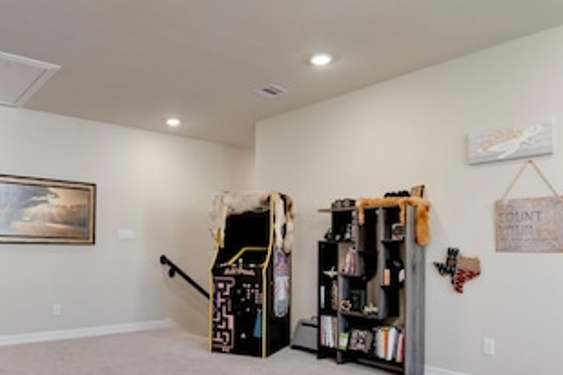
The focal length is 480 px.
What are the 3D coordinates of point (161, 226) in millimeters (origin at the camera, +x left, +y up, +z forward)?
(1593, -536, 6161)

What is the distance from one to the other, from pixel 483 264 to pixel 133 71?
10.7ft

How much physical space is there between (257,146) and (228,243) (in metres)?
1.24

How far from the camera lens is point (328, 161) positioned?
492 cm

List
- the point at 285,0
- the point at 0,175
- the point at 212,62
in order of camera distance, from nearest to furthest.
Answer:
the point at 285,0 → the point at 212,62 → the point at 0,175

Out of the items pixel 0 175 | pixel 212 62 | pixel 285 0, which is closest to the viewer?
pixel 285 0

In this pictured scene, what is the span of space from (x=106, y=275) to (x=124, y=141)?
5.51ft

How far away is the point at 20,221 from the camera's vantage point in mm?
4989

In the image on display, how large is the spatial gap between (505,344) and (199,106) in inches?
143

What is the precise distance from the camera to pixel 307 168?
16.8 feet

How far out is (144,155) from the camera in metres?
6.12

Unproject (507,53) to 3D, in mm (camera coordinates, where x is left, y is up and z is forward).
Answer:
(-1621, 939, 3781)

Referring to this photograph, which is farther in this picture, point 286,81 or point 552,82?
point 286,81

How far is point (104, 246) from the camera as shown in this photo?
562 cm

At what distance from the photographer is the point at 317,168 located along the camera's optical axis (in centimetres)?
502

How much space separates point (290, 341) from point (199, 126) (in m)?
2.83

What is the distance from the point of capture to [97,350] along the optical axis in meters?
4.51

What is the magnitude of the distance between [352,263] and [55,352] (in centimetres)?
299

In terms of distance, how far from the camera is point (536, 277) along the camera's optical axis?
340 centimetres

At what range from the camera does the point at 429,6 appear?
3.21 metres

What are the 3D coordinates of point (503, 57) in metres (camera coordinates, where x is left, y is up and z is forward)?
(-1.60, 0.92, 3.80)

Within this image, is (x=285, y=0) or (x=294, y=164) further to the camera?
(x=294, y=164)

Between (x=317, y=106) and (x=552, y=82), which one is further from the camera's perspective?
(x=317, y=106)
